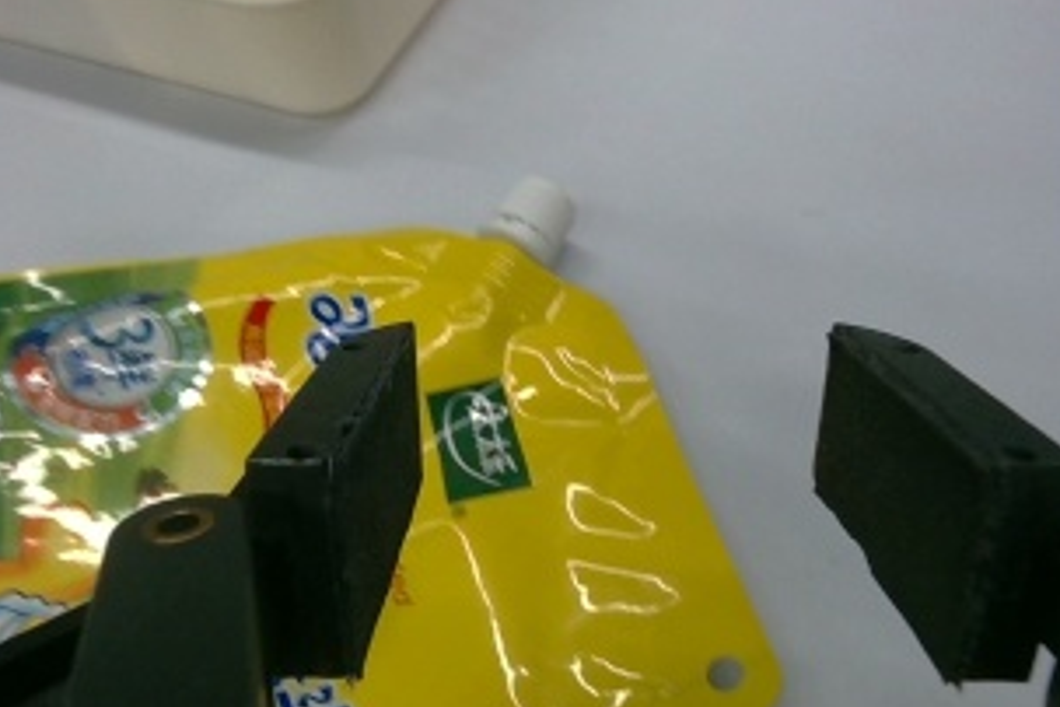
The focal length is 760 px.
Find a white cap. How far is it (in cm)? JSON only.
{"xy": [536, 211], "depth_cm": 20.0}
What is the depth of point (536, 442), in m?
0.176
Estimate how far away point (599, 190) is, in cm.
23.3
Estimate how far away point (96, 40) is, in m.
0.246
